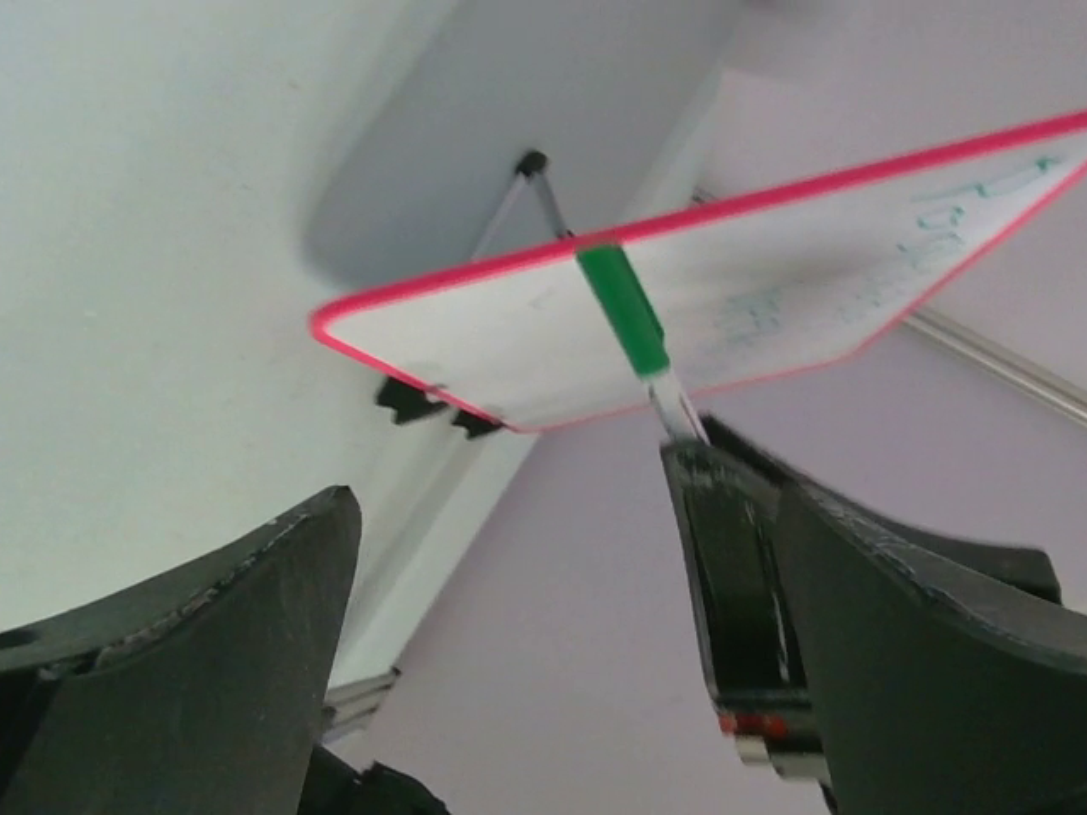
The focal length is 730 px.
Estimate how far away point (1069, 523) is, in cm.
88.1
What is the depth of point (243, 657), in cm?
9.6
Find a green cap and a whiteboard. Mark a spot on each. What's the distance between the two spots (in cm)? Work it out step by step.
Green cap: pixel (605, 264), depth ~ 20.5 cm
Whiteboard: pixel (785, 270), depth ~ 32.4 cm
Difference across the image ~ 8.7 cm
Depth difference = 32.4 - 20.5 = 11.9 cm
Straight-line distance = sqrt(difference across the image**2 + depth difference**2) = sqrt(8.7**2 + 11.9**2) = 14.7 cm
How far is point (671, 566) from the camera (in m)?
0.892
